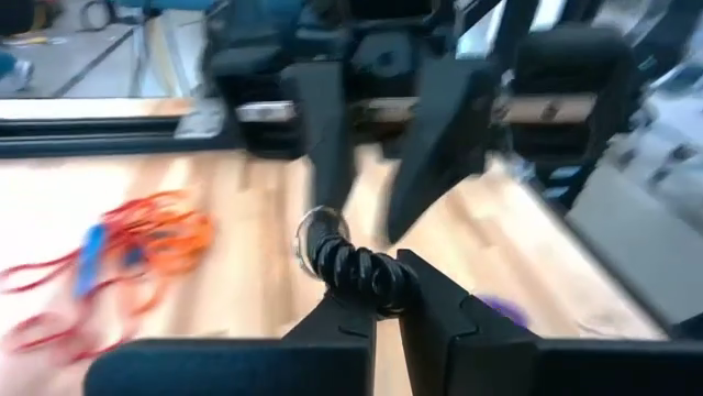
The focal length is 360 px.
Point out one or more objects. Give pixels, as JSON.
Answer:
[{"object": "black coil ring", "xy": [357, 267]}]

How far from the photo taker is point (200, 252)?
0.338m

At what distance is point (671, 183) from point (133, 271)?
2.754 m

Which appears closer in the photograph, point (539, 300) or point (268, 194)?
point (539, 300)

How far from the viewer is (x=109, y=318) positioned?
0.914 feet

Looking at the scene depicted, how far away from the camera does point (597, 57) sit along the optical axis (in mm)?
136

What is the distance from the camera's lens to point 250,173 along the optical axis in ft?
1.471

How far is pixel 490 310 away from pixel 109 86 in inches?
134.17

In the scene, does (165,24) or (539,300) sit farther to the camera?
(165,24)

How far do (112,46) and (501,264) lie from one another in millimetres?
4247

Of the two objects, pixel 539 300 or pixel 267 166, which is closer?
pixel 539 300

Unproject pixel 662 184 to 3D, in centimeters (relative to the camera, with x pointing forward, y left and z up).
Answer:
(208.5, -182.8, 10.1)

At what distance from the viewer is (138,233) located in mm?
332

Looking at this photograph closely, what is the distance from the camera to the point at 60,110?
20.35 inches

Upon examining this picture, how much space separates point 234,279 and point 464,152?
24.3 cm

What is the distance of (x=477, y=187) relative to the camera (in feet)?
1.491

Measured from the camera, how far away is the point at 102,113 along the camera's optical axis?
51.6cm

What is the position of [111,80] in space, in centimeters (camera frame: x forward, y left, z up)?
(282.0, 195.0, 96.5)
